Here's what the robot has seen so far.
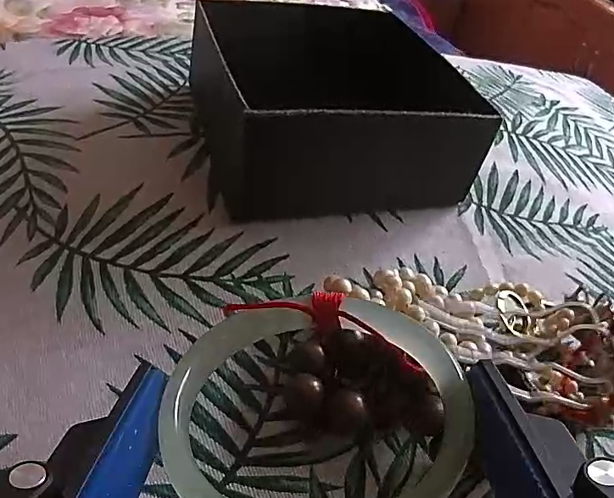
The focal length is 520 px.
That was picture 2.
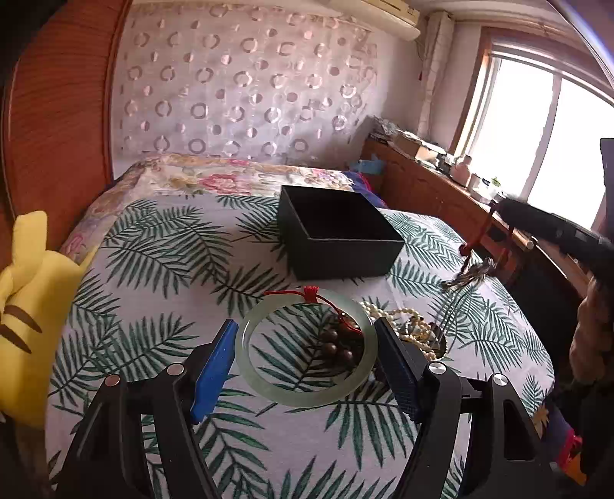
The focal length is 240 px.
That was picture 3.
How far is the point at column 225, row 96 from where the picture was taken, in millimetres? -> 1516 millimeters
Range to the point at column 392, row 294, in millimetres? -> 277 millimeters
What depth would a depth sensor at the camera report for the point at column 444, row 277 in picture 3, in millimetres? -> 335 millimeters
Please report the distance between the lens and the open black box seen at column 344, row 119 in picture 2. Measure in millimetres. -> 203 millimeters
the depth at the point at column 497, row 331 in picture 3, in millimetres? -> 262 millimeters
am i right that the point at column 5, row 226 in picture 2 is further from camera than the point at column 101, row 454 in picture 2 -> yes
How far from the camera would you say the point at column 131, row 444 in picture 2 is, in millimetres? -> 95 millimeters
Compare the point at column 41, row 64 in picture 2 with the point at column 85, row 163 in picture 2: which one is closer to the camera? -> the point at column 85, row 163 in picture 2
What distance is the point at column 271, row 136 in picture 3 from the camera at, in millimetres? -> 1889 millimeters
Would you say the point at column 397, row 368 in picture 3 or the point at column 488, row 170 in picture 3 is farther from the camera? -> the point at column 488, row 170 in picture 3
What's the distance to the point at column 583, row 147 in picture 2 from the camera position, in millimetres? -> 363 millimeters
